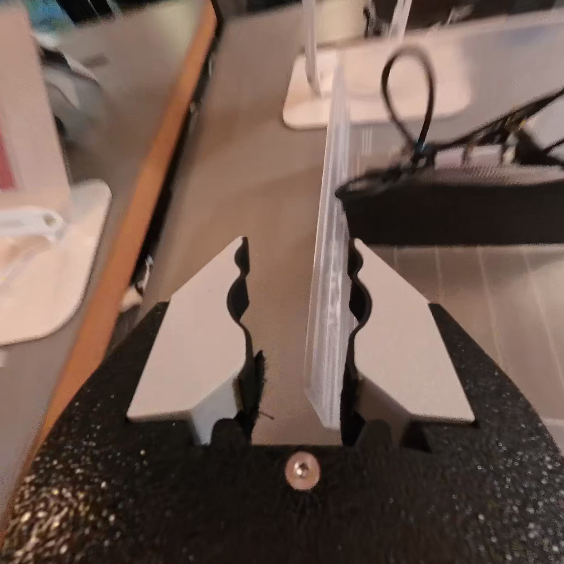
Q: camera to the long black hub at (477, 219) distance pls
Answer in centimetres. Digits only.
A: 20.7
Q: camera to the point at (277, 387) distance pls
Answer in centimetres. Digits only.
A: 23.6
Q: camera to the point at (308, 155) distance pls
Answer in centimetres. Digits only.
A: 34.1
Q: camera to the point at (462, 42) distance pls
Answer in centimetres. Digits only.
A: 23.2
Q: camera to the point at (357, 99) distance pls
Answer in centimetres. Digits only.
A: 35.5
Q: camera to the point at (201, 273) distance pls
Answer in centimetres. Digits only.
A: 10.8
